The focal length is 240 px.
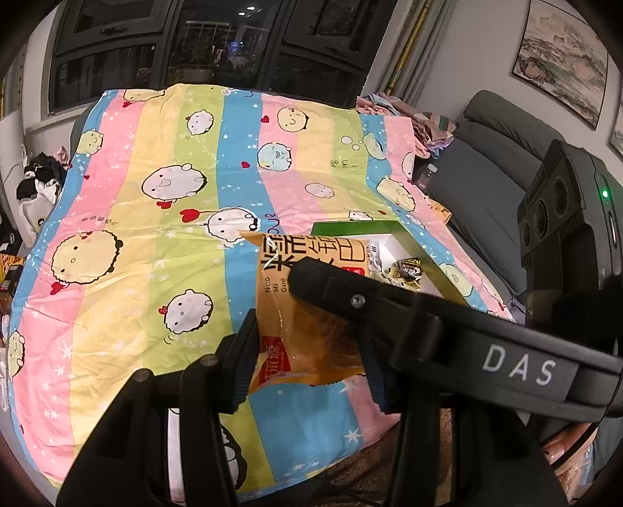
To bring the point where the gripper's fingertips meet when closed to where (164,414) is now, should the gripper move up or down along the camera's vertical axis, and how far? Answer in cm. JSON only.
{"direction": "down", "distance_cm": 1.9}

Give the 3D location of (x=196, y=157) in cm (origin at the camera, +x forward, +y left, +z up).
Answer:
(55.1, 31.0, 26.2)

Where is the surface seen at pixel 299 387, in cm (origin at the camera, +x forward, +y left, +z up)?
(25.4, 1.5, -15.7)

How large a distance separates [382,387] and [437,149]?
3.409 feet

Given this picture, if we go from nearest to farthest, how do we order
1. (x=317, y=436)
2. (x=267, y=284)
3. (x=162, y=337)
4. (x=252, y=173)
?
(x=267, y=284)
(x=317, y=436)
(x=162, y=337)
(x=252, y=173)

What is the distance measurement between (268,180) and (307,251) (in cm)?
53.3

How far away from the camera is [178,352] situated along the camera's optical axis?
0.24 m

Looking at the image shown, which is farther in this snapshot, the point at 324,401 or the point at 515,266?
the point at 515,266

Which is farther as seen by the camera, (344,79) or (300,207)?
(344,79)

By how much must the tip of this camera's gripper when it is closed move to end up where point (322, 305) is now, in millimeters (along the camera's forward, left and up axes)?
(-40, -4, 15)

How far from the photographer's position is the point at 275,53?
914 millimetres

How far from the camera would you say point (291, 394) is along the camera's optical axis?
0.24 m

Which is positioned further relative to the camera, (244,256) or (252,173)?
(252,173)

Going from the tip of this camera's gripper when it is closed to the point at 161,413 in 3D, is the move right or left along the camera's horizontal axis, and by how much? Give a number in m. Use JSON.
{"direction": "left", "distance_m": 0.050}

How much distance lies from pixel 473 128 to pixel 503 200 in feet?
1.42

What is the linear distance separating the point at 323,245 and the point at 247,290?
253mm

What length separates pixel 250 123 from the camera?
60.4cm

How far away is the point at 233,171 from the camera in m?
0.59

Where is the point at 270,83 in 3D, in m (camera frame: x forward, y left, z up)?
(1.054, 0.230, 0.946)

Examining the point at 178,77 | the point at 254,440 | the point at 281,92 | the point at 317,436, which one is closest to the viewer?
the point at 254,440

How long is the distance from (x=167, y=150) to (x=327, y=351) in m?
0.64

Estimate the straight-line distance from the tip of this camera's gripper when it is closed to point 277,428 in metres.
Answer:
0.18

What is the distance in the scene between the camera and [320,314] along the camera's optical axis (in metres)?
0.11

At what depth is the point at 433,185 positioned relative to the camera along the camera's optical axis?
827 mm

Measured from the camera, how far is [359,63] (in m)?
1.16

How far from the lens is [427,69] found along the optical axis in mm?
1067
